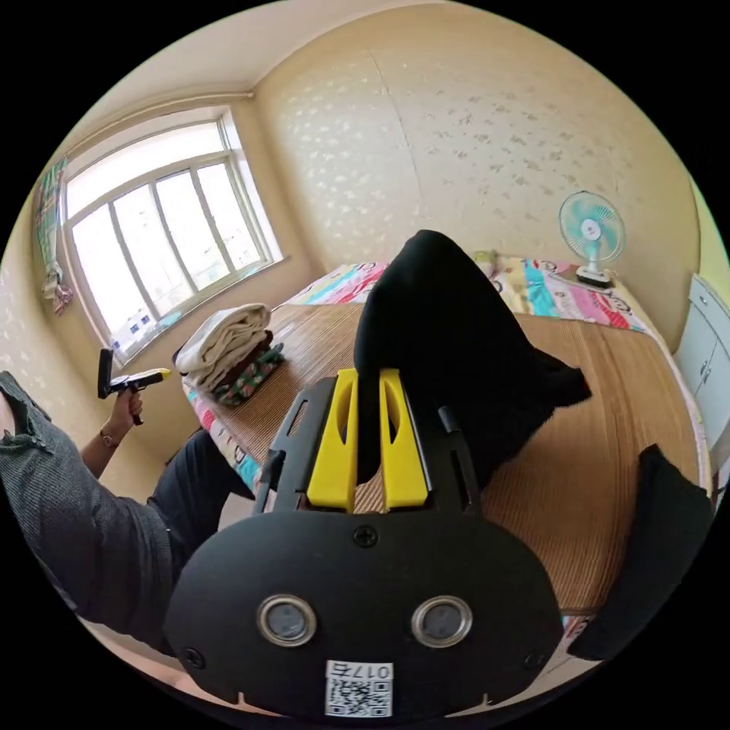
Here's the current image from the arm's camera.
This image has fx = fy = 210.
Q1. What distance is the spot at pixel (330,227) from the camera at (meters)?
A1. 1.47

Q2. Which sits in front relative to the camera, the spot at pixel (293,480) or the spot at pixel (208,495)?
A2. spot at pixel (293,480)

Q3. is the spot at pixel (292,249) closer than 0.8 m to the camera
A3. No.

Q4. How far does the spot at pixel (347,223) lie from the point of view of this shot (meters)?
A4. 1.38

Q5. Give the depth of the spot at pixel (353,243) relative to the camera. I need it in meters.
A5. 1.47

